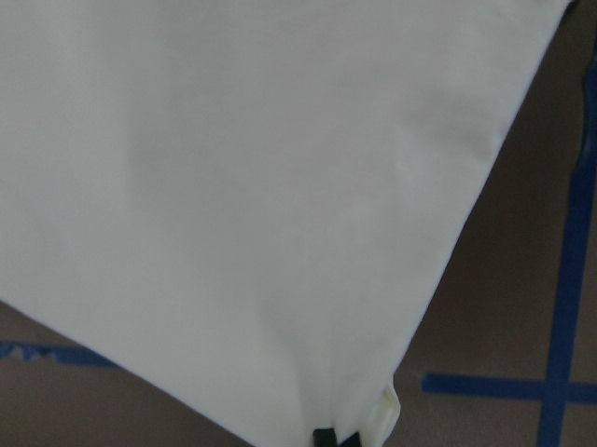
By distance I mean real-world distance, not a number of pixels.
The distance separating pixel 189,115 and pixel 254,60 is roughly 3.9 cm.
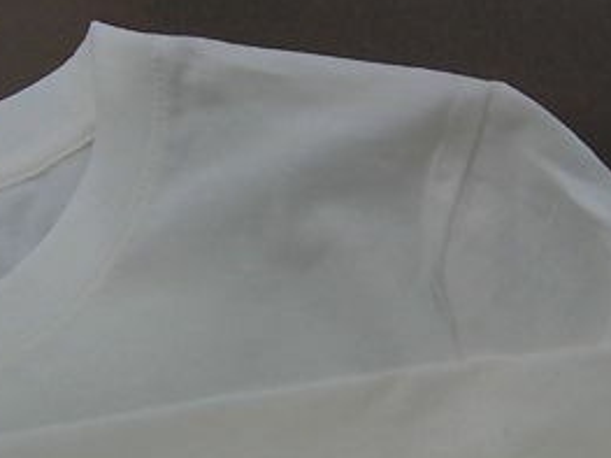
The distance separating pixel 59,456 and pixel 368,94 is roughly 15.4 cm.
